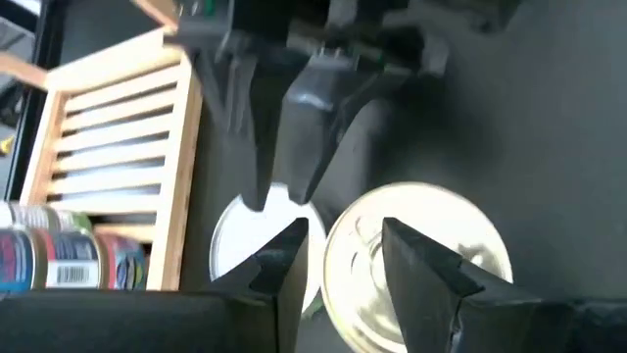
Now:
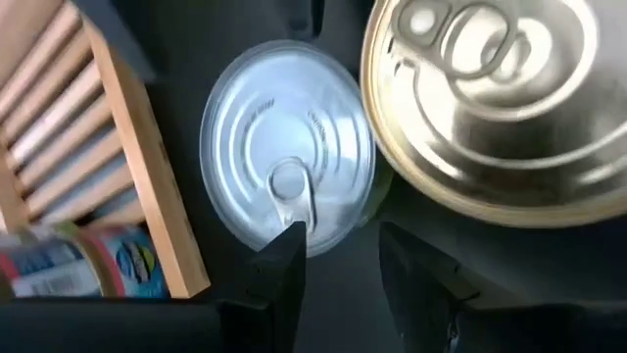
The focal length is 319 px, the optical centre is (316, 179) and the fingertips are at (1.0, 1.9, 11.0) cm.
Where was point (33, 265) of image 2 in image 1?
[65, 253]
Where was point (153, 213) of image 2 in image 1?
[161, 236]
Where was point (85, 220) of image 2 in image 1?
[98, 218]
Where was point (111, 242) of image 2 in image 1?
[118, 253]
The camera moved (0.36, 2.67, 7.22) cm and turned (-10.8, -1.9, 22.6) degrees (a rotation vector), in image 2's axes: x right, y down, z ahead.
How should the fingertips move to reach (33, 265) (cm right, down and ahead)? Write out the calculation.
In image 1: (65, 253)
Lens distortion: small
Corrected for the turn = (65, 253) rotated by (10.8, 1.9, -22.6) degrees = (126, 274)
Parallax in x = 126 - 33 = 93 px
Pixels from centre = 126 - 316 = -190 px
Depth = (focal length * move right - pixels from centre * move ahead) / parallax = (319 * 0.36 - (-190) * 7.22) / 93 = (114.84 - (-1371.8)) / 93 = 1486.64 / 93 = 16.0 cm
Right of the camera ≈ -14.4 cm
Down from the camera ≈ 4.3 cm
Offset = (right, down, depth) - fingertips = (-14.4, 4.3, 16.0) - (1.0, 1.9, 11.0) = (-15.4, 2.4, 5.0) cm
Between the fingers? no
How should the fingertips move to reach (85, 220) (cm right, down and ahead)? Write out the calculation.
In image 1: (98, 218)
Lens distortion: small
Corrected for the turn = (98, 218) rotated by (10.8, 1.9, -22.6) degrees = (137, 234)
Parallax in x = 137 - 85 = 52 px
Pixels from centre = 137 - 316 = -179 px
Depth = (focal length * move right - pixels from centre * move ahead) / parallax = (319 * 0.36 - (-179) * 7.22) / 52 = (114.84 - (-1292.38)) / 52 = 1407.22 / 52 = 27.1 cm
Right of the camera ≈ -19.8 cm
Down from the camera ≈ 3.5 cm
Offset = (right, down, depth) - fingertips = (-19.8, 3.5, 27.1) - (1.0, 1.9, 11.0) = (-20.8, 1.6, 16.1) cm
Between the fingers? no
